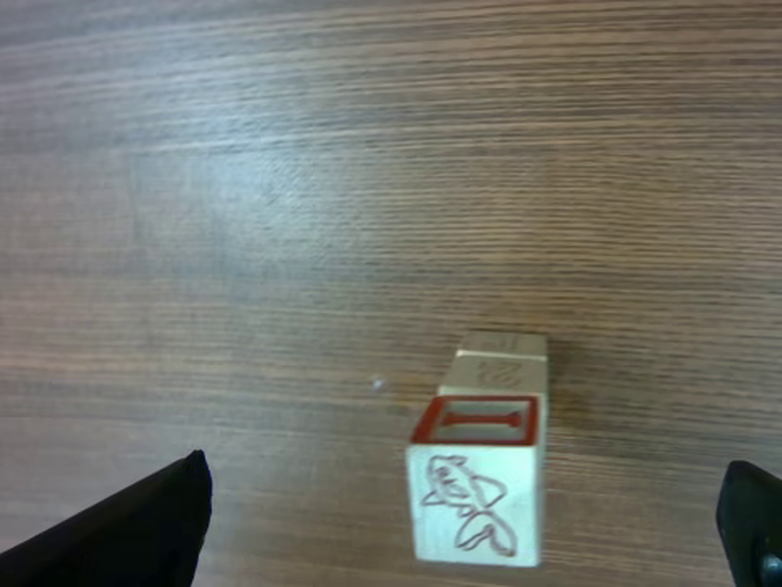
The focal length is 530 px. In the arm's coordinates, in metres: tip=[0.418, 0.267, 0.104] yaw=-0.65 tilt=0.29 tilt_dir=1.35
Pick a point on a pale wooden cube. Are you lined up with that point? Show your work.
Pale wooden cube: at (474, 450)
Spot straight below the gripper: (482, 411)
Gap right in the picture ≈ -0.001 m
Gap up in the picture ≈ -0.004 m
Picture right, in the arm's axes = (cos(yaw), sin(yaw)) = (cos(-0.65), sin(-0.65)) = (0.796, -0.605)
Picture up, in the arm's axes = (-sin(yaw), cos(yaw)) = (0.605, 0.796)
Move = gap right × picture right + gap up × picture up = -0.001 × (0.796, -0.605) + (-0.004) × (0.605, 0.796) = (-0.003, -0.003) m
New position = tip + move = (0.418, 0.267) + (-0.003, -0.003) = (0.415, 0.264) m
Length of the move = √((-0.003)² + (-0.003)²) = 0.004 m
Lined up (within 0.02 m)? 0.004 < 0.02, so yes
